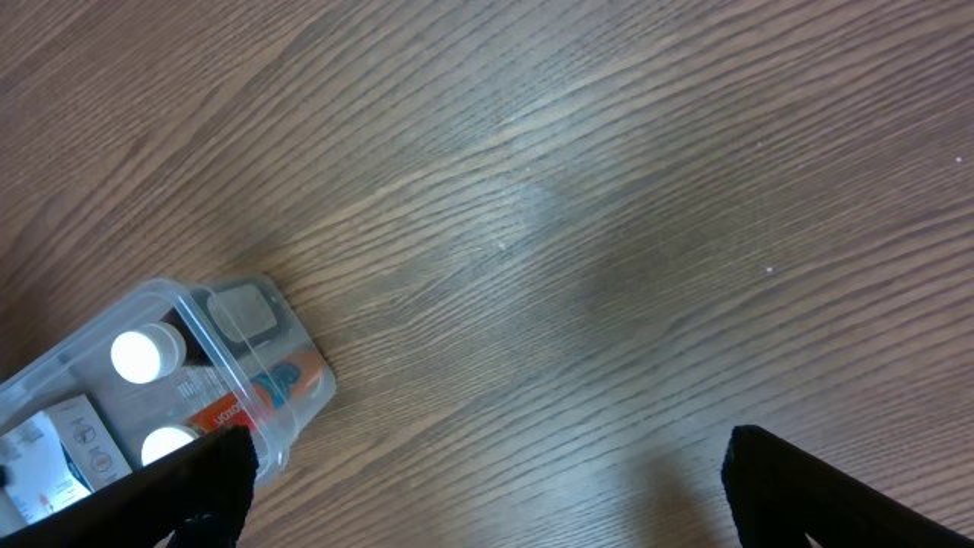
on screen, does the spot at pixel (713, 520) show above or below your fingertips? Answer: below
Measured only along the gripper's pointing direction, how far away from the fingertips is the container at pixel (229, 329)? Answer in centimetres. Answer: 19
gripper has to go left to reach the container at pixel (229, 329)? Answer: yes
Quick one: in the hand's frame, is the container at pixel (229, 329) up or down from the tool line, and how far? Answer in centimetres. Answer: down: 9
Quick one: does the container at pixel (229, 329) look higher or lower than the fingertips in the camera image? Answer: higher
